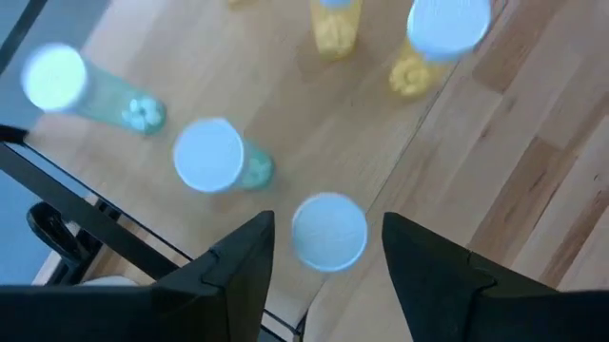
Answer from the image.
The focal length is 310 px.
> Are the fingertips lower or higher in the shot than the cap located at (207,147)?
lower
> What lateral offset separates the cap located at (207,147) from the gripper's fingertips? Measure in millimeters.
45 mm to the left
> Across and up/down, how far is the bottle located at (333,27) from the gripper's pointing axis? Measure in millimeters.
2 mm to the right, then 71 mm up
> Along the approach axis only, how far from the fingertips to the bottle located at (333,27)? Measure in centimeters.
6.2 cm
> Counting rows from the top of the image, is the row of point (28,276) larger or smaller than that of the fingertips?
larger
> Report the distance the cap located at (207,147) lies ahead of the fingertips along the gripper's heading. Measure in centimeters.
1.0 cm
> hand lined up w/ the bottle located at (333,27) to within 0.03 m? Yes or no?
no
